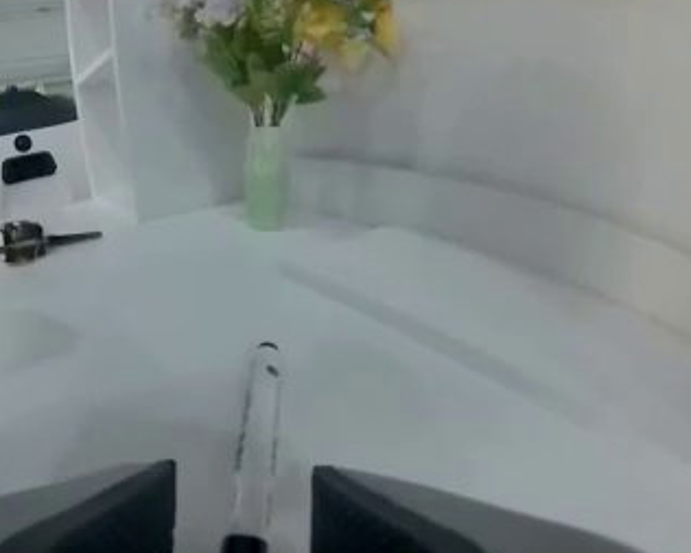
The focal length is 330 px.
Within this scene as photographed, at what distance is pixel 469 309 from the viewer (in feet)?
0.84

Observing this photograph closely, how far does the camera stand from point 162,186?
0.44 meters

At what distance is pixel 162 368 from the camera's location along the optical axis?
0.17 metres

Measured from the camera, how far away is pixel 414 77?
14.73 inches

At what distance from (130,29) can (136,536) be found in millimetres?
532

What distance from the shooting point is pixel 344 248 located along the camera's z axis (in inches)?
13.39

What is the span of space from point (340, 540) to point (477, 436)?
109mm

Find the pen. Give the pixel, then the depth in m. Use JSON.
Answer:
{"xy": [248, 462], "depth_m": 0.125}

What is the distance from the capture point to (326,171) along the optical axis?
1.583ft

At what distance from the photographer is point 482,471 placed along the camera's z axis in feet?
0.46

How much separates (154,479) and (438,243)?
1.193 feet

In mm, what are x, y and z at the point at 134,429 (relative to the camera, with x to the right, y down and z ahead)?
(-99, 75, 127)

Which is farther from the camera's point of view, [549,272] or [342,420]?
[549,272]

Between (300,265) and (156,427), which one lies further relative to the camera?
(300,265)

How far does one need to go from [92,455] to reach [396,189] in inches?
16.36

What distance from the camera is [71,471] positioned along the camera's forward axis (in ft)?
0.32

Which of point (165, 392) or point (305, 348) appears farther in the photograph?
point (305, 348)

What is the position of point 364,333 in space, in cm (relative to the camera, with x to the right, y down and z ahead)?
(1.3, 3.9, 22.9)
